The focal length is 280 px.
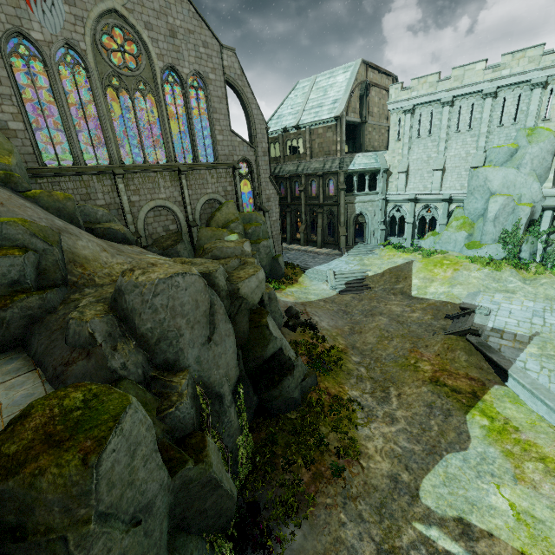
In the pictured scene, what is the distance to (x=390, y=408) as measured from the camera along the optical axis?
13250 millimetres

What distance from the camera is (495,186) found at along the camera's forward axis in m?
23.7

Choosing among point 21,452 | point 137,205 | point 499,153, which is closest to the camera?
point 21,452

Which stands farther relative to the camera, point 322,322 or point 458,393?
point 322,322

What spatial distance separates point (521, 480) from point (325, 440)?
22.1ft

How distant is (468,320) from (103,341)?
63.5 ft

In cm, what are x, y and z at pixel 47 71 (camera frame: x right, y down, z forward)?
(-1343, -1201, 1619)

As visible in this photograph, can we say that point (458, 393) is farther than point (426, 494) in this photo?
Yes

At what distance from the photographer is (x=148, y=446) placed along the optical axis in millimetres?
5637

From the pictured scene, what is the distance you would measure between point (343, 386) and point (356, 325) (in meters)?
6.66

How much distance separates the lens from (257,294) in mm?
11688

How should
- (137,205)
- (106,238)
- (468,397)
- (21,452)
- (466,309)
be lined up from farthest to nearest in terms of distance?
(137,205), (466,309), (106,238), (468,397), (21,452)

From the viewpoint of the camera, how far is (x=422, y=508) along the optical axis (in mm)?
9203

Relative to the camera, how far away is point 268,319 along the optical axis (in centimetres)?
1238

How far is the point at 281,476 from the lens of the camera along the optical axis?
10.4m

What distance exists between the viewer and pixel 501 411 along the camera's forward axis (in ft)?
39.3

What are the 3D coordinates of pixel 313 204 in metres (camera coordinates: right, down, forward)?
(4.43, -9.03, 34.19)

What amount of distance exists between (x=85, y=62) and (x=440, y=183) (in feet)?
99.4

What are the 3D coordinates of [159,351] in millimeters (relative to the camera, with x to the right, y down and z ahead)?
(-3394, 2126, 7957)

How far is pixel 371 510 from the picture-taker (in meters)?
9.34

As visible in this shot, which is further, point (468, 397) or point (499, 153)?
point (499, 153)

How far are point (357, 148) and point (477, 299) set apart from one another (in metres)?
22.8

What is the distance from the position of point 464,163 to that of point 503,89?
5.89 meters
